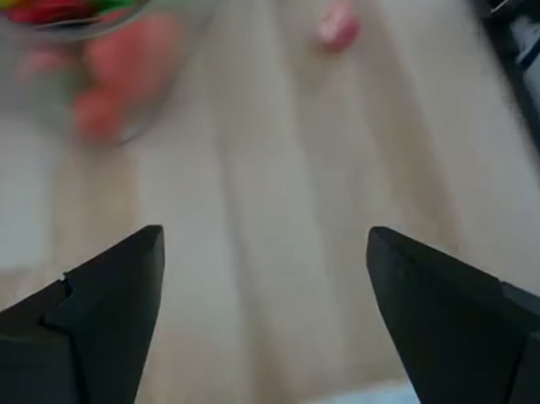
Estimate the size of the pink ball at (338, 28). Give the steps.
True span ≈ 2.7 cm
Endpoints: (328, 49), (350, 5)
Apparent span = √((350 − 328)² + (49 − 5)²) = 49 px
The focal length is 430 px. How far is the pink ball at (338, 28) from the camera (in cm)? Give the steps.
Depth = focal length × true span ÷ apparent span = 430 × 2.7 ÷ 49 = 23.7 cm
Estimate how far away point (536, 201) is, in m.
0.244
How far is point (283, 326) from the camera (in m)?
0.204
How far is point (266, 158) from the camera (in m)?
0.233
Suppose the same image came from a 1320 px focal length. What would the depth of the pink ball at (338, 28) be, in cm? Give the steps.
Depth = focal length × true span ÷ apparent span = 1320 × 2.7 ÷ 49 = 72.7 cm
